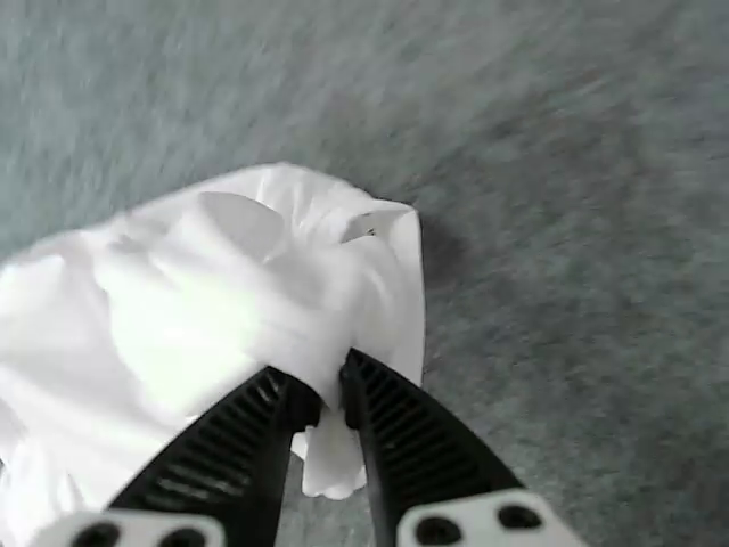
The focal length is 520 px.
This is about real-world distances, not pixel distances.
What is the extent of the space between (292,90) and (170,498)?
21.9cm

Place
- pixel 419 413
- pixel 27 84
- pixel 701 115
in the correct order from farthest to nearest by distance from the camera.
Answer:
pixel 27 84 → pixel 701 115 → pixel 419 413

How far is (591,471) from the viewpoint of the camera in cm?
22.0

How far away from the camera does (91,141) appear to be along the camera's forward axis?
28.4 centimetres

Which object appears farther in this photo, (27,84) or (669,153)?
(27,84)

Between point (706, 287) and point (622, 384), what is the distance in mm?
53

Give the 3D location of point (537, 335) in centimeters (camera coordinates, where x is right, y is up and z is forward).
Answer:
(8.0, -2.9, 22.9)

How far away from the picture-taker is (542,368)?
0.746 feet

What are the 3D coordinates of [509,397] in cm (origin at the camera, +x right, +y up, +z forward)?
(6.9, -5.6, 22.9)

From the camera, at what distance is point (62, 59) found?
292 millimetres

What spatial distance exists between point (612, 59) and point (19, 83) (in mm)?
312

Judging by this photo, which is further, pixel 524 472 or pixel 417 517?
pixel 524 472

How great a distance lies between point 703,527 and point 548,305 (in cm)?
10.7

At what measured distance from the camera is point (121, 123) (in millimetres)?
281

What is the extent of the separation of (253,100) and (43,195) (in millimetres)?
131

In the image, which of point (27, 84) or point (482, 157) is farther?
point (27, 84)

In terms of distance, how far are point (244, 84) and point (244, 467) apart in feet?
0.731

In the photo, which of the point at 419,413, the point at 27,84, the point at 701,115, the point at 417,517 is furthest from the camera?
the point at 27,84

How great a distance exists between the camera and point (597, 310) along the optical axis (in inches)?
8.83

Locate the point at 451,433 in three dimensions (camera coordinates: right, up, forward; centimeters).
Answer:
(1.8, -3.0, 9.3)

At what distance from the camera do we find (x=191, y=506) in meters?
0.079

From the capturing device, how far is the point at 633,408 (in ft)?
0.716

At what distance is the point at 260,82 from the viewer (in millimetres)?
265
